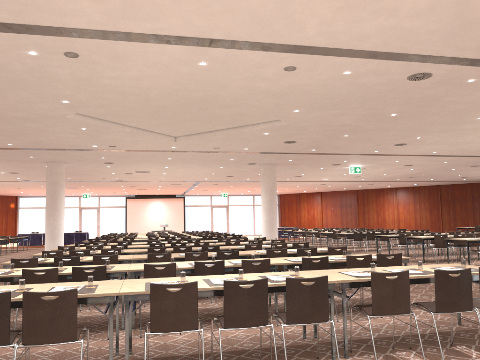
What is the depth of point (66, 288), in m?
4.229
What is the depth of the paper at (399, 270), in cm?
508.8
